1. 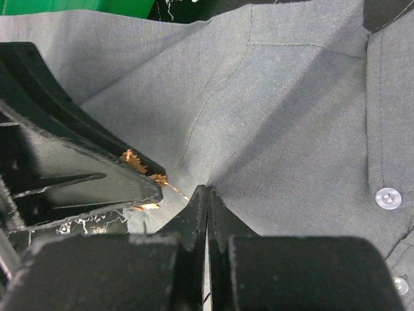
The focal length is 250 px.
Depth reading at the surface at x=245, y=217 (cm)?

approx. 18.7 cm

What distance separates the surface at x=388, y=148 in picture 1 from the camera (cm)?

approx. 13.4 cm

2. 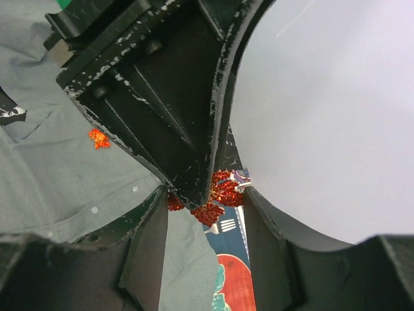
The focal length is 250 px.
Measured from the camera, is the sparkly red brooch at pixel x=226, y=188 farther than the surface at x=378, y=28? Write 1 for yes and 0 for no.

0

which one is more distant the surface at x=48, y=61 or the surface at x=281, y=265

the surface at x=48, y=61

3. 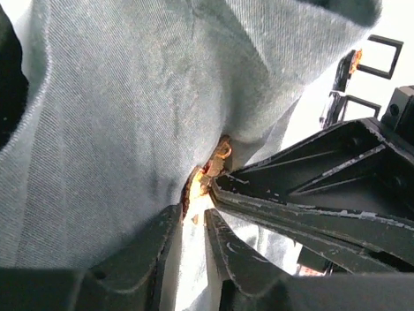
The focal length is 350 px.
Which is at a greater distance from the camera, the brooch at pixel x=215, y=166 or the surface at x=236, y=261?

the brooch at pixel x=215, y=166

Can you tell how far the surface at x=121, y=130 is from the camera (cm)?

approx. 9.9 cm

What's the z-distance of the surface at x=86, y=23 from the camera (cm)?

approx. 8.0 cm

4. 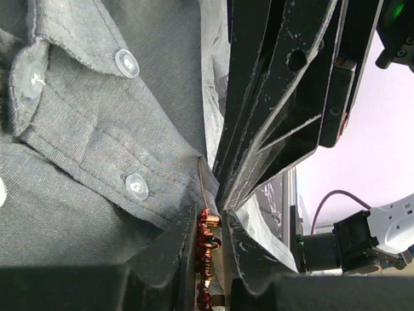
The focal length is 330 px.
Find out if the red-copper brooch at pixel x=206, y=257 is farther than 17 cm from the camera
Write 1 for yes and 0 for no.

0

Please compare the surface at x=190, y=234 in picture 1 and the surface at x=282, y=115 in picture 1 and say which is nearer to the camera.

the surface at x=190, y=234 in picture 1

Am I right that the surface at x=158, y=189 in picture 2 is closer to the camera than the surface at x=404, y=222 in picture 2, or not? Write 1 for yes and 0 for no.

1

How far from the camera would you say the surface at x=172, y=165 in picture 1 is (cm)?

approx. 20.8 cm

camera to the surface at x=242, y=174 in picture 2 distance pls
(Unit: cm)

approx. 73.3 cm

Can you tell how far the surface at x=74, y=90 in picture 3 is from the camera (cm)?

approx. 8.1 cm

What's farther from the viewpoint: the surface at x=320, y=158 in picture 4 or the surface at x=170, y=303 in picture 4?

the surface at x=320, y=158 in picture 4

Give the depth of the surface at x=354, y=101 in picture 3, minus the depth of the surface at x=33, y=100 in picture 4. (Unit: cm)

57.2 cm

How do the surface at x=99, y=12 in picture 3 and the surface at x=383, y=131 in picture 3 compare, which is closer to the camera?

the surface at x=99, y=12 in picture 3

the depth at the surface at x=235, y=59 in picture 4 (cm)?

approx. 15.7 cm

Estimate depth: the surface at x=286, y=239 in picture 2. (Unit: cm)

approx. 7.3 cm

